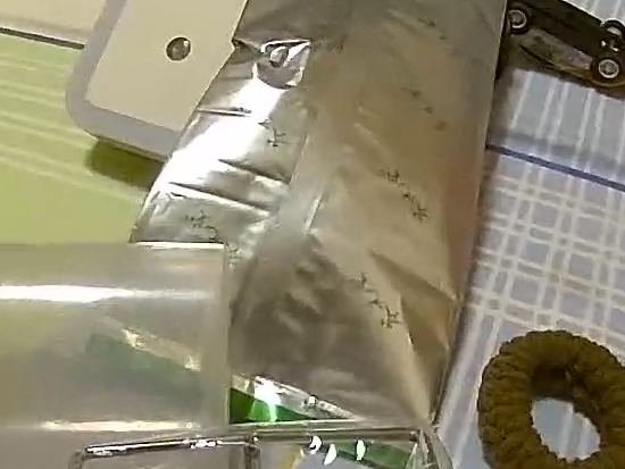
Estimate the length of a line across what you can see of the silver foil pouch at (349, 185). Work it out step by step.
True span ≈ 8.2 cm
Opposite edges: (176, 145), (478, 215)
Span in the image = √((478 − 176)² + (215 − 145)²) = 310 px
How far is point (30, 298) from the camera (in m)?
0.175
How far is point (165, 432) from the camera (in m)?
0.172
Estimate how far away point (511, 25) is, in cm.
28.8
